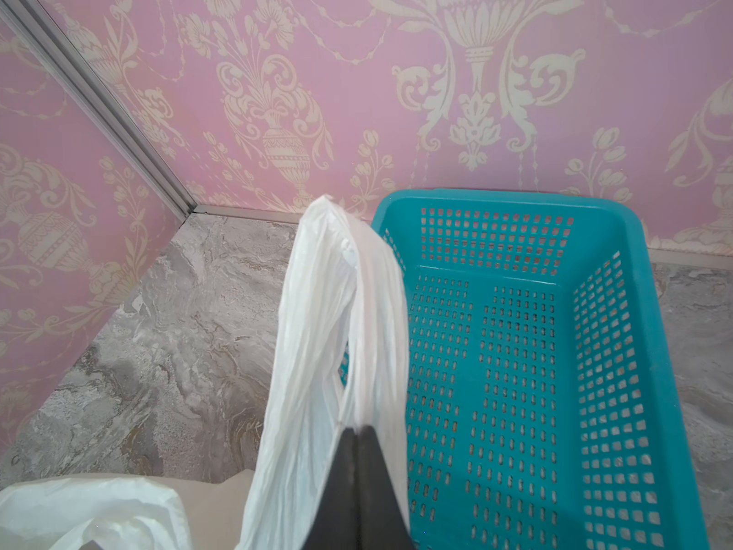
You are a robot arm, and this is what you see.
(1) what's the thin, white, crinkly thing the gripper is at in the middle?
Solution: a white plastic bag
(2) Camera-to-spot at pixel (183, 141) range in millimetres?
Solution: approx. 545 millimetres
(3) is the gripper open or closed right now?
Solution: closed
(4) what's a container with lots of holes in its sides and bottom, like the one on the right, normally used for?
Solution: it's normally used for holding, carrying or storing things while letting air or water through.
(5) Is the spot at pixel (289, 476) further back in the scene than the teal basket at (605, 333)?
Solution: no
